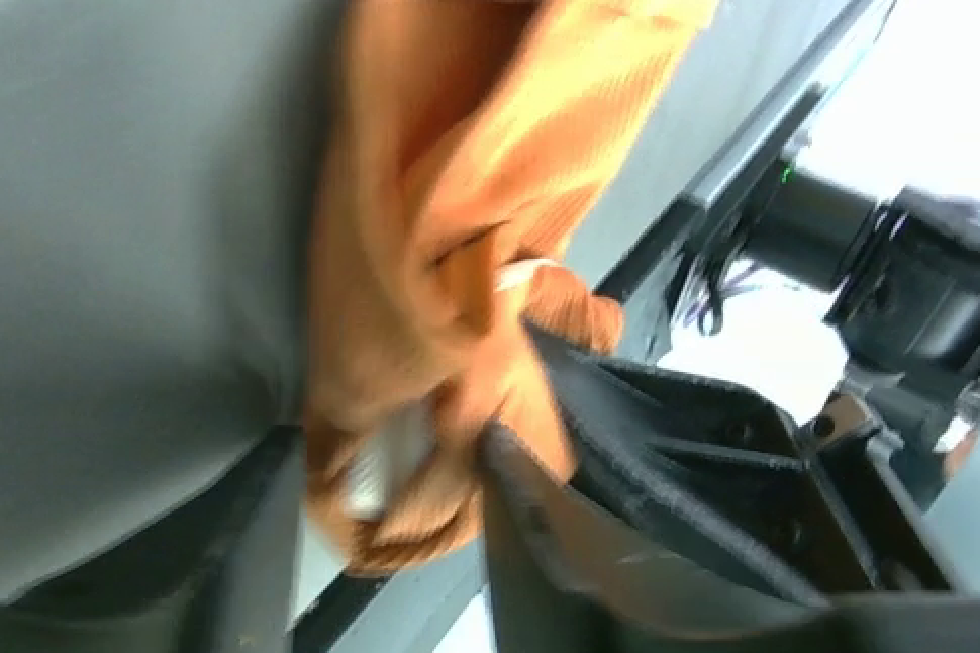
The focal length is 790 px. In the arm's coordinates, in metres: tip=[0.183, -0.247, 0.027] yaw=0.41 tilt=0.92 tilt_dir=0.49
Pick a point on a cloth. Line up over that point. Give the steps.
Cloth: pixel (467, 27)
Where the gripper would land: (387, 442)
Offset right in the image ~ 0.029 m
Offset up in the image ~ 0.068 m
Image right, in the arm's axes = (cos(yaw), sin(yaw)) = (cos(0.41), sin(0.41)) = (0.917, 0.399)
Image up, in the arm's axes = (-sin(yaw), cos(yaw)) = (-0.399, 0.917)
Move = offset right * image right + offset up * image up = 0.029 * (0.917, 0.399) + 0.068 * (-0.399, 0.917) = (-0.001, 0.074) m
Target = tip + move = (0.183, -0.247) + (-0.001, 0.074) = (0.182, -0.173) m
Distance to move = sqrt((-0.001)**2 + 0.074**2) = 0.074 m
Lined up before moving (within 0.02 m)? 0.074 >= 0.02, so no
